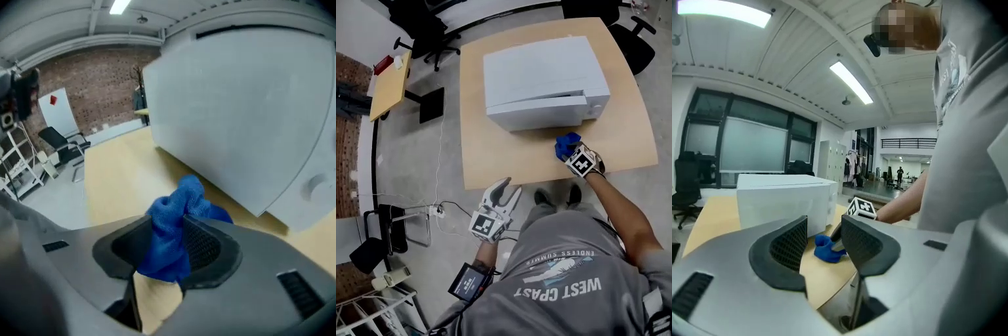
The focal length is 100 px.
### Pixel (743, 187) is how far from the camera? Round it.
0.2m

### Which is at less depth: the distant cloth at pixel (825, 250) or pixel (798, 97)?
The distant cloth at pixel (825, 250)

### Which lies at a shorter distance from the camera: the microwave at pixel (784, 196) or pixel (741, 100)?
The microwave at pixel (784, 196)

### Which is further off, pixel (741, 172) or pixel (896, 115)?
Pixel (896, 115)

